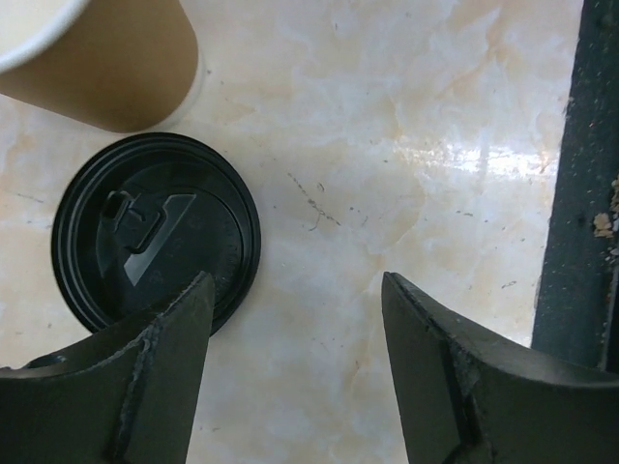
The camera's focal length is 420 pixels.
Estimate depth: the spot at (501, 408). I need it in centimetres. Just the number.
6.2
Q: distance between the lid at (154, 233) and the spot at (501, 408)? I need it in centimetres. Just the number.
16.2
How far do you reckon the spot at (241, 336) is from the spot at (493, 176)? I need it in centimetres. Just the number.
12.6
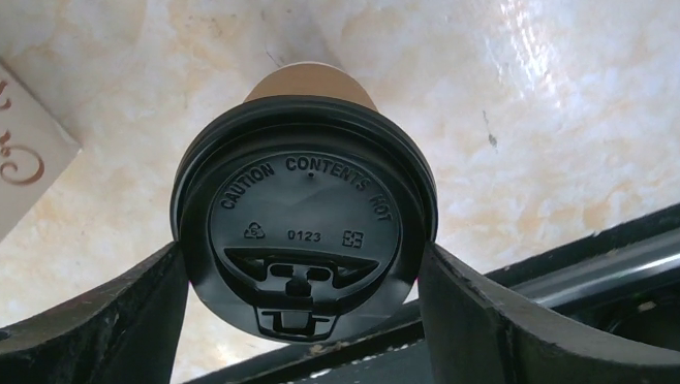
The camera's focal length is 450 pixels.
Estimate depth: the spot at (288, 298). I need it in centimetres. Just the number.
14.7
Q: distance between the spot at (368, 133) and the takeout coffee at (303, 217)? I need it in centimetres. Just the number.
3.2
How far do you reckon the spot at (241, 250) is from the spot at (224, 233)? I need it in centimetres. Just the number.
0.8
